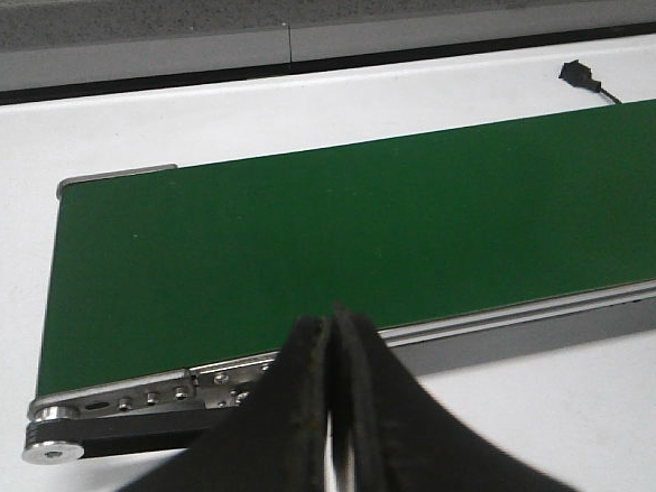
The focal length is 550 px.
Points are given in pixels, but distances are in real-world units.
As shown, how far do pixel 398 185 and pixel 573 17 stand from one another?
34.6cm

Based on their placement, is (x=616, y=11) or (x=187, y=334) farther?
(x=616, y=11)

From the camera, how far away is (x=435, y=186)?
1.213ft

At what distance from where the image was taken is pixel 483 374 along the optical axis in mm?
363

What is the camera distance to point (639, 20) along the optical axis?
58.8 cm

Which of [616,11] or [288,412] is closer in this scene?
[288,412]

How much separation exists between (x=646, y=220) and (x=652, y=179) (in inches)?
1.53

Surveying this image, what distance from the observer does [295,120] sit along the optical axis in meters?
0.511

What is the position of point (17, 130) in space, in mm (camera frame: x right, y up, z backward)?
(-282, 105, -500)

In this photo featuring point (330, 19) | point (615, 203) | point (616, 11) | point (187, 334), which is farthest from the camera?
point (616, 11)

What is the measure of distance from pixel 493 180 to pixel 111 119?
349 mm

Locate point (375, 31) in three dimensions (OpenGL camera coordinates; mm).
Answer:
(46, 210, -534)

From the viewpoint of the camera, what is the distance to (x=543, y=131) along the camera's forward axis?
1.317 ft

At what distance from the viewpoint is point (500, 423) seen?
0.344 m

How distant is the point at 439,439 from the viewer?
71mm

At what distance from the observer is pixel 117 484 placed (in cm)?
32.4

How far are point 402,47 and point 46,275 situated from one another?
0.391 meters

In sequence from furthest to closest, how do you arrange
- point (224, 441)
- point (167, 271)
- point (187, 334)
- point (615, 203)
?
point (615, 203)
point (167, 271)
point (187, 334)
point (224, 441)

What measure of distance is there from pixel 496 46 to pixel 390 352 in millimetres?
555

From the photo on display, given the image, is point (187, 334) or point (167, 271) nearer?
point (187, 334)

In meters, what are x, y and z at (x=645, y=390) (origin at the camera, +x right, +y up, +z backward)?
(0.201, -0.092, -0.355)

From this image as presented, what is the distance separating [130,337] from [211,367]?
0.049 m

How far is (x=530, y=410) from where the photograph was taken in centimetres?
34.9
